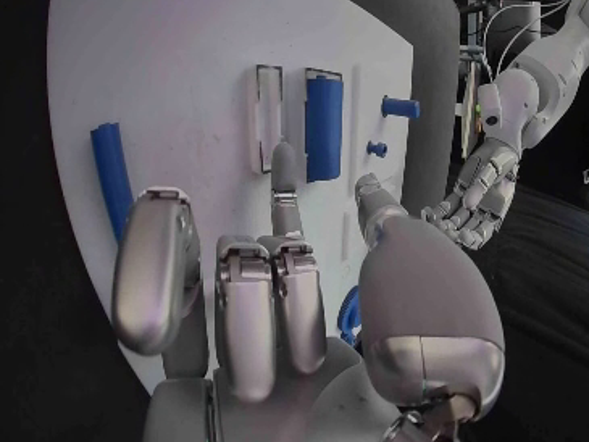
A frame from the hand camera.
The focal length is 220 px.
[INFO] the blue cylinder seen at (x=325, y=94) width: 1.0 inches
